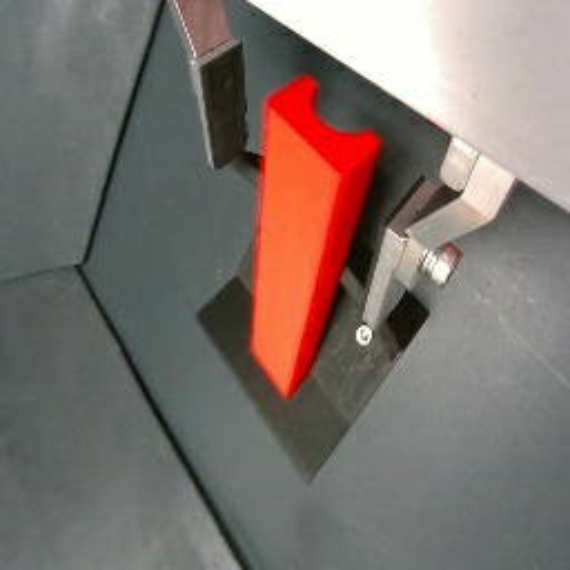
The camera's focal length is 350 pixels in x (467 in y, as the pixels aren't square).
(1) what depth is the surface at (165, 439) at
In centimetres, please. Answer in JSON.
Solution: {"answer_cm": 33.0}
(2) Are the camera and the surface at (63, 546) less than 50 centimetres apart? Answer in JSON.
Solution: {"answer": true}
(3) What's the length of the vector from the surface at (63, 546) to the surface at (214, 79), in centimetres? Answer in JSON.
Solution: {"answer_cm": 33.3}
